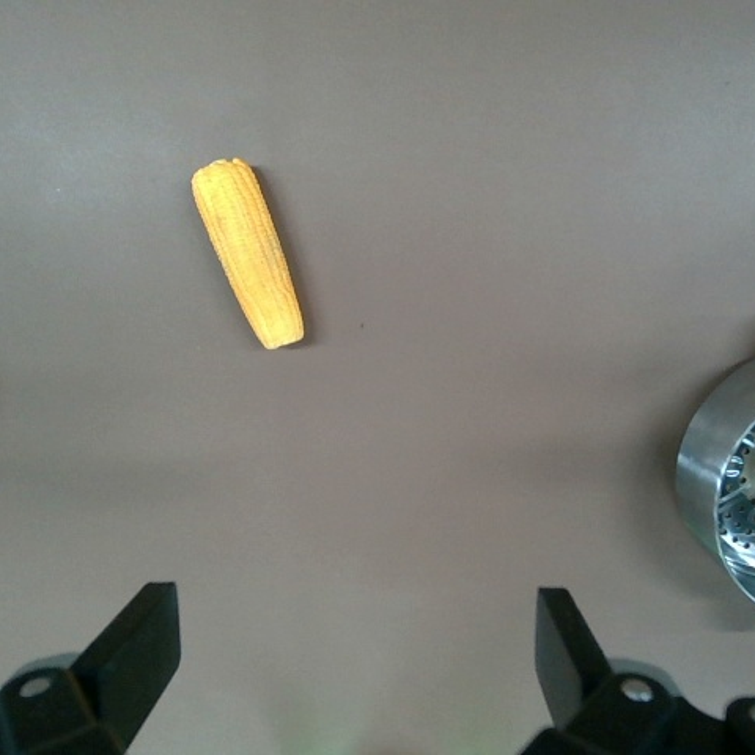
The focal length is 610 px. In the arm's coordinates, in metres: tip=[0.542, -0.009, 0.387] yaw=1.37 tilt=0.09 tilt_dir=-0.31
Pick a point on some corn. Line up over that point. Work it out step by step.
Corn: at (233, 211)
Going straight down, the gripper lands at: (391, 356)
Error right in the image: about -0.121 m
Error up in the image: about 0.123 m
Image right, in the arm's axes = (cos(yaw), sin(yaw)) = (cos(1.37), sin(1.37)) = (0.199, 0.980)
Image up, in the arm's axes = (-sin(yaw), cos(yaw)) = (-0.980, 0.199)
Move = error right * image right + error up * image up = -0.121 * (0.199, 0.980) + 0.123 * (-0.980, 0.199) = (-0.145, -0.094) m
Target = tip + move = (0.542, -0.009) + (-0.145, -0.094) = (0.397, -0.103) m
Distance to move = sqrt((-0.145)^2 + (-0.094)^2) = 0.173 m
Already lined up (within 0.02 m)? 0.173 >= 0.02, so no
